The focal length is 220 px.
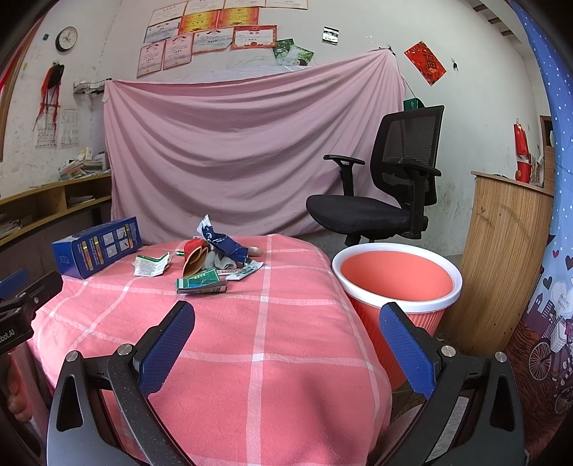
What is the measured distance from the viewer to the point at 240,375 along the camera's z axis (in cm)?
14.7

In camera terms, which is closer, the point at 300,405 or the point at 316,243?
the point at 300,405

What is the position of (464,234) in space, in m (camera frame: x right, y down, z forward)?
(1.604, -0.042, 1.481)

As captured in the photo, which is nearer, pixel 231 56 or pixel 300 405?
pixel 300 405

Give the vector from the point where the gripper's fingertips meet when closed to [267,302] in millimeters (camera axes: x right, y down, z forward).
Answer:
(-22, 40, 132)

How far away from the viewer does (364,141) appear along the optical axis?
1.13m

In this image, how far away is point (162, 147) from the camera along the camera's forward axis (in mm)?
1030

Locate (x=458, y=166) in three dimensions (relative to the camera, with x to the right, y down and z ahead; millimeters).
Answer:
(1393, -588, 1279)

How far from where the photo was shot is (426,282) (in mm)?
437

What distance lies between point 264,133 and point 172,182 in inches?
22.87

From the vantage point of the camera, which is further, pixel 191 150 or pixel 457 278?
pixel 191 150

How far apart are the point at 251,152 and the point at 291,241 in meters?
0.79

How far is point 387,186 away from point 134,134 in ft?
4.78

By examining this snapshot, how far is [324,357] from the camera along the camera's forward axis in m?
0.17

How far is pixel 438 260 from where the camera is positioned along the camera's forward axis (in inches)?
16.50

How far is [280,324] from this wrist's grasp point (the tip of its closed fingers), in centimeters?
10.4

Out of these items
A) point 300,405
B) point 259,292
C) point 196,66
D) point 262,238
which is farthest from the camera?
point 196,66

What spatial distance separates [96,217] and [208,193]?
0.94 metres

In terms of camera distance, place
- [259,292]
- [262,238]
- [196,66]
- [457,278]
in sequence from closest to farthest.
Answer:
[259,292]
[457,278]
[262,238]
[196,66]

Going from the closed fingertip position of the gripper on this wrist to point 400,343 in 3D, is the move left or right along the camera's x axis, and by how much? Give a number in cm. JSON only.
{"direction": "right", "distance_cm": 5.0}

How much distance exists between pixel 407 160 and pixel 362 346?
56.4 cm

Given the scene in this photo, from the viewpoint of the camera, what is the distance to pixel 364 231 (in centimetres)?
66.8

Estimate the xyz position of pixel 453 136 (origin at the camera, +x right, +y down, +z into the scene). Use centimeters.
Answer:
(132.3, -81.1, 119.9)

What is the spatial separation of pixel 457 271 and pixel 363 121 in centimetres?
107.5

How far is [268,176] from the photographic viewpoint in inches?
46.10

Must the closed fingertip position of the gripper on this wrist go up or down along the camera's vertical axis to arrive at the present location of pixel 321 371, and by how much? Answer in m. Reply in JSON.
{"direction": "down", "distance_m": 0.072}

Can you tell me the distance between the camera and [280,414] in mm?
114
